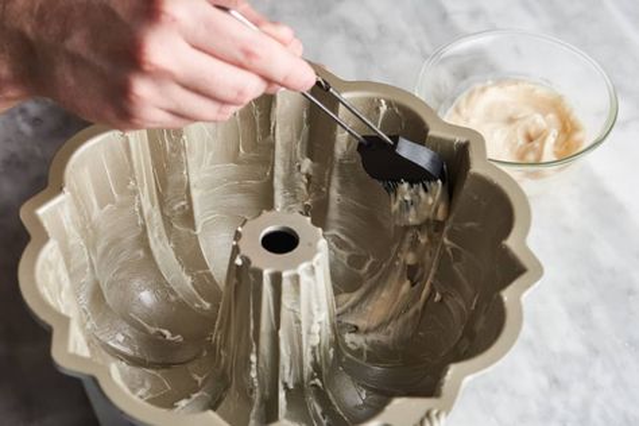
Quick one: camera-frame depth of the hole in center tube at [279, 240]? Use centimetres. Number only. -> 67.1
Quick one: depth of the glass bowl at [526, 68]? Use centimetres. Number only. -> 83.9
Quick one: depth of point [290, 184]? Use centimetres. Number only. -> 75.4
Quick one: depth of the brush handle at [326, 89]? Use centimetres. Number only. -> 68.5
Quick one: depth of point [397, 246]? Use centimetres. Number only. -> 72.7
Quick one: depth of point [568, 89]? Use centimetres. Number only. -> 82.1
